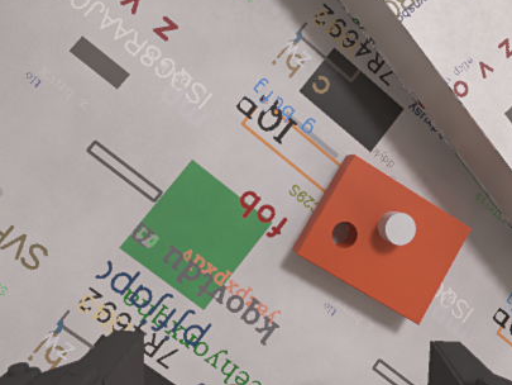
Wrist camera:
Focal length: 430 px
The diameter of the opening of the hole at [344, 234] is 11 millimetres.
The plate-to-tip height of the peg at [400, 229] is 8 millimetres.
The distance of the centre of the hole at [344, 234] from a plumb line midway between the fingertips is 46 millimetres.
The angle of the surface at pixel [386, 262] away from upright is 90 deg.
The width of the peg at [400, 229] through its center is 13 millimetres.
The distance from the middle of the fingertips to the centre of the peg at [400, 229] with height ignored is 65 millimetres.
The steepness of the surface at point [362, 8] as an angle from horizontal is 90 deg.
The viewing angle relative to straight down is 5 deg.
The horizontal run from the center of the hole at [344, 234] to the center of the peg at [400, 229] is 22 millimetres.
